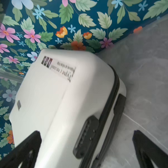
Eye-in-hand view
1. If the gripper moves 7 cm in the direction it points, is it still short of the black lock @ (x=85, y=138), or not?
no
